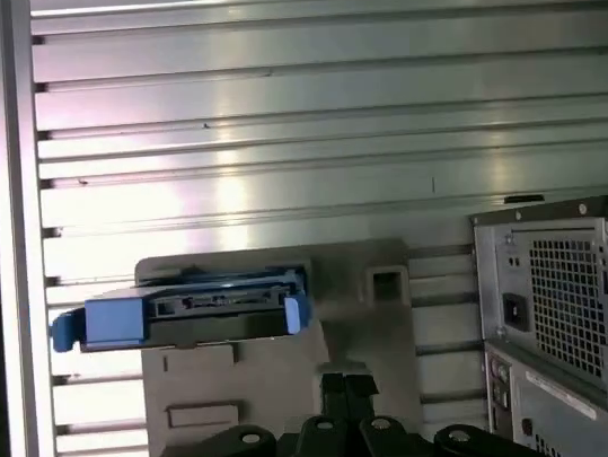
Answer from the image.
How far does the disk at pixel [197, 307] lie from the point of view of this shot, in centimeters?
roughly 21.1 centimeters
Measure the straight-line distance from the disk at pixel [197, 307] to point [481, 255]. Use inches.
roughly 9.4 inches
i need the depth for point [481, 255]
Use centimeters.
roughly 35.5 centimeters
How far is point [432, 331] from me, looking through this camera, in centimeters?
roughly 36.5 centimeters
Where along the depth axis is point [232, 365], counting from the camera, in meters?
roughly 0.347 meters
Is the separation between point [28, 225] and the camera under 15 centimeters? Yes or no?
no
